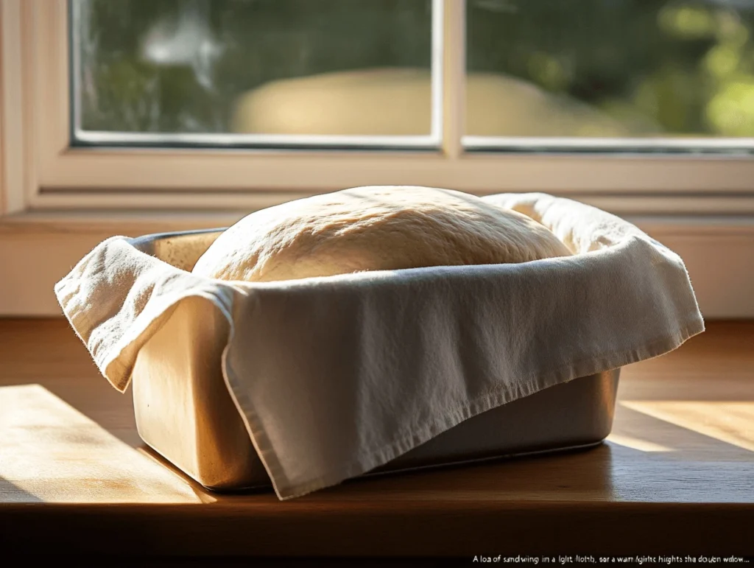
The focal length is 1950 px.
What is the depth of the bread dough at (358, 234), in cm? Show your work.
Edges: (194, 264), (557, 236)
Actual size ≈ 14.9 cm
Size in the image = √((557 - 194)² + (264 - 236)²) = 364 px
Depth = focal length · actual size / size in the image = 1950 · 14.9 / 364 = 79.8 cm
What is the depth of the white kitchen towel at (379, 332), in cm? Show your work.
Edges: (105, 377), (701, 312)
Actual size ≈ 23.4 cm
Size in the image = √((701 - 105)² + (377 - 312)²) = 600 px
Depth = focal length · actual size / size in the image = 1950 · 23.4 / 600 = 76.0 cm
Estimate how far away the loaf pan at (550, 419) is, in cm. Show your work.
Edges: (142, 250), (613, 413)
Actual size ≈ 20.2 cm
Size in the image = √((613 - 142)² + (413 - 250)²) = 498 px
Depth = focal length · actual size / size in the image = 1950 · 20.2 / 498 = 79.1 cm
